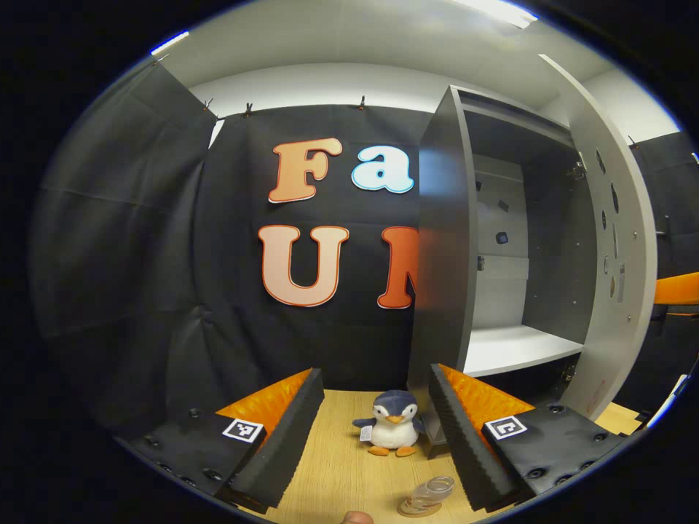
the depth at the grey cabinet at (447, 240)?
Maybe 40.5 cm.

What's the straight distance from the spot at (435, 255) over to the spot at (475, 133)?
39.0 cm or so.

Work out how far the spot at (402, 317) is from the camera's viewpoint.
The depth is 71.4 cm.

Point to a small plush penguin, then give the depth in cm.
(392, 429), 39.0 cm

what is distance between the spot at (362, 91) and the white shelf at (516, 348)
129.7 cm

